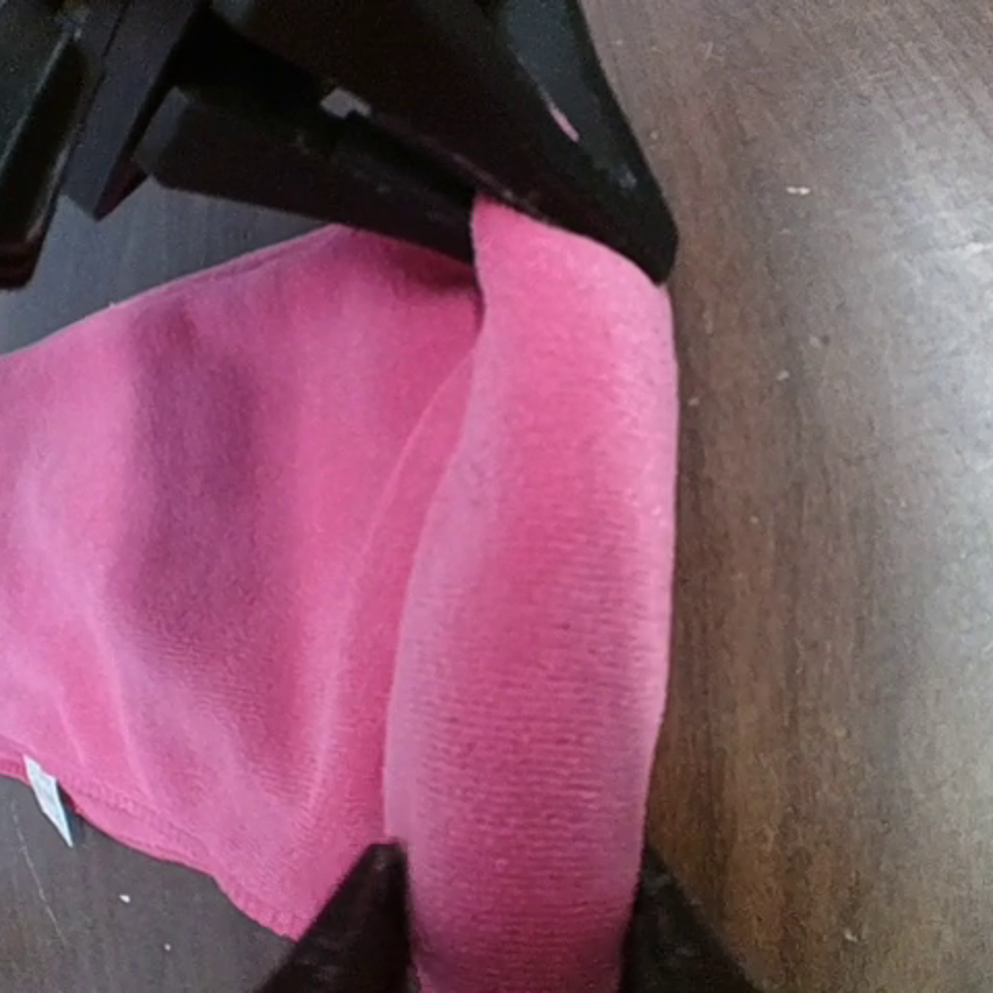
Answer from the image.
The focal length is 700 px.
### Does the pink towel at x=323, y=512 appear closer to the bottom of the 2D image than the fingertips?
No.

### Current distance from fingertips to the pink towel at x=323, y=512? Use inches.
2.9 in.

